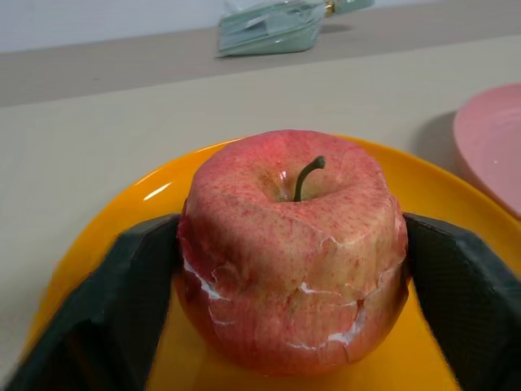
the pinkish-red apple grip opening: 0.06 m
